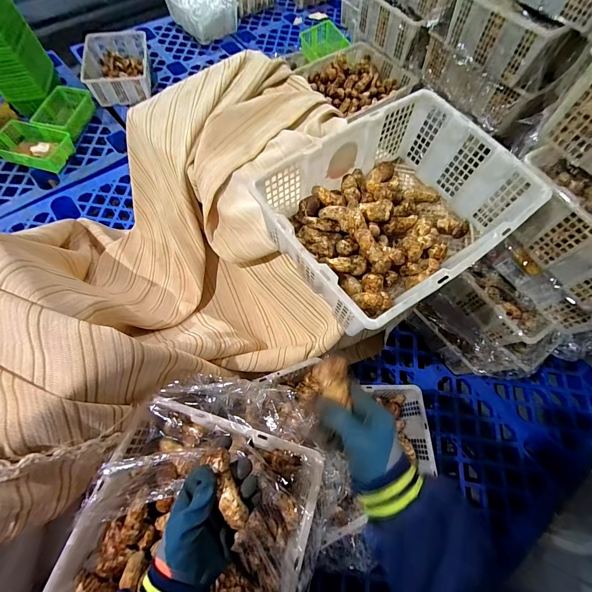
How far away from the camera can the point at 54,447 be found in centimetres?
45.1

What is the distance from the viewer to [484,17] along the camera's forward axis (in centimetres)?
87.1

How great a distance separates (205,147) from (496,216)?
703mm

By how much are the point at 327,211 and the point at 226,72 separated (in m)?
0.589

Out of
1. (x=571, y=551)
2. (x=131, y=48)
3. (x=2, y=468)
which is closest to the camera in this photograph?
(x=2, y=468)

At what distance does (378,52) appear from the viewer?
122.1 cm

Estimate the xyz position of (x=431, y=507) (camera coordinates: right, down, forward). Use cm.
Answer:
(12.7, 19.8, 28.7)

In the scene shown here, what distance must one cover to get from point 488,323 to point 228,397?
768 mm

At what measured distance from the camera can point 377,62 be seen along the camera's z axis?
1.235m

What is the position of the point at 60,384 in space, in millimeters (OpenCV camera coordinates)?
(-339, 127, 439)

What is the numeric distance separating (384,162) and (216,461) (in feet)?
2.373

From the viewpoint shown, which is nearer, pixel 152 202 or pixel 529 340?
pixel 529 340

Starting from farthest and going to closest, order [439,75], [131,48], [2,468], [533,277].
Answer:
[131,48] > [439,75] > [533,277] > [2,468]

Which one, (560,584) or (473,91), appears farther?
(473,91)

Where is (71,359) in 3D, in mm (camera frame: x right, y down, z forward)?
(-330, 93, 449)

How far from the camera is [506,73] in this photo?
0.915 metres

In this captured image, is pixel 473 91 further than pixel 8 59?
No

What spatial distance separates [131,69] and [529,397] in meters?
2.723

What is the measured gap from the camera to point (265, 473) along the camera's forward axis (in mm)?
565

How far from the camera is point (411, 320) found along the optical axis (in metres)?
1.273

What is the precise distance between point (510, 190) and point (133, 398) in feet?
2.737

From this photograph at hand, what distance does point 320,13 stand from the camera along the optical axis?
6.707ft

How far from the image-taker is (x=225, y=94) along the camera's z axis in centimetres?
84.1
